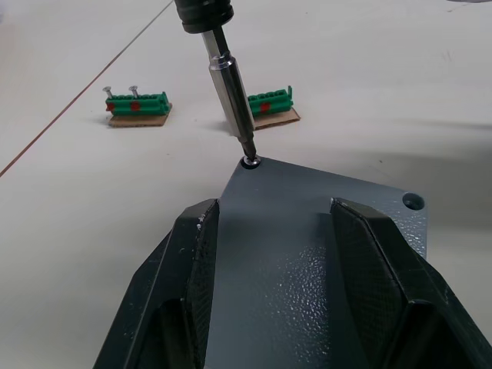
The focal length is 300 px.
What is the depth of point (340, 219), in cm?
9.2
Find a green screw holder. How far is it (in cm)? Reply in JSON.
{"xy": [270, 103], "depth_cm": 20.8}
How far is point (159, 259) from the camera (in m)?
0.066
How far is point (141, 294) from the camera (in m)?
0.060
